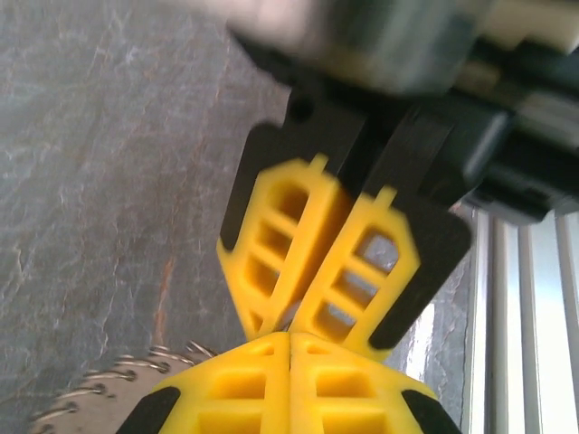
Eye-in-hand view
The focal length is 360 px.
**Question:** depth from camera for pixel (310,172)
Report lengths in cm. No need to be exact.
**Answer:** 9 cm

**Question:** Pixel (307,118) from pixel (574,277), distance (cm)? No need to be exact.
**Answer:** 27 cm

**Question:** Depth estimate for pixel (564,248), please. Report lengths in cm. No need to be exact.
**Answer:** 26 cm

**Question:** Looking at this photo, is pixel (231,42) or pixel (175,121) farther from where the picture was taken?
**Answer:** pixel (231,42)

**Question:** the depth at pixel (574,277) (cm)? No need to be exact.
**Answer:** 25 cm

